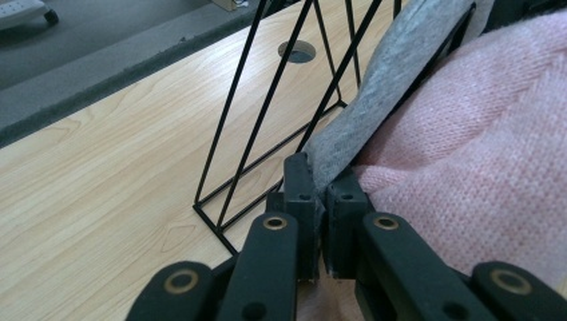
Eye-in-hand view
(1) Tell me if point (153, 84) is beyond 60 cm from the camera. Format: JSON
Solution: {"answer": false}
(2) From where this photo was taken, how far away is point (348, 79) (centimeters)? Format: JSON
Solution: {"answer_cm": 34.5}
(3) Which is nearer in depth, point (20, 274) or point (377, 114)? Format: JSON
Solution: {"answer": "point (377, 114)"}
